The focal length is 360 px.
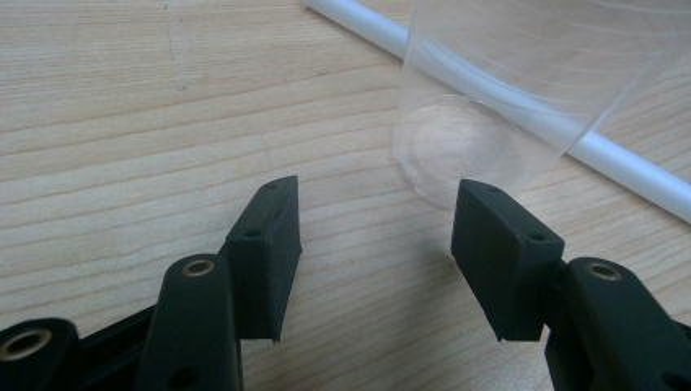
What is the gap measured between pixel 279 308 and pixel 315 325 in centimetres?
2.6

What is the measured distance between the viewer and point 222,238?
109mm

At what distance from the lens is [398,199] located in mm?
121

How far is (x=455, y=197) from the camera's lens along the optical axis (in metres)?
0.120

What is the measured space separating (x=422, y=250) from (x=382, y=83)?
0.073 m

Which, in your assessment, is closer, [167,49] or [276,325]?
[276,325]

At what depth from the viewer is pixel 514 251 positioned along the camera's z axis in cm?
7.0

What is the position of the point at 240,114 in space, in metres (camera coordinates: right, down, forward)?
(-0.040, -0.031, 0.134)

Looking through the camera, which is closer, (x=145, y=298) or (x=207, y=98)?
(x=145, y=298)

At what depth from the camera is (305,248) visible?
0.110 m

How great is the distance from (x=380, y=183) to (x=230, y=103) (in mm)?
66

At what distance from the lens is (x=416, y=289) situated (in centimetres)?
10.6

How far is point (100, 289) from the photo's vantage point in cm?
9.9

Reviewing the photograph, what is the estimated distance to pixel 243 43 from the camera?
0.503ft

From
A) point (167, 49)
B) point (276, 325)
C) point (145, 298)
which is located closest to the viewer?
point (276, 325)

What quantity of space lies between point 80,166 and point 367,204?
97mm

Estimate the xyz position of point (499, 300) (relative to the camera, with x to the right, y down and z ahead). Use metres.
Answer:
(0.033, 0.022, 0.075)
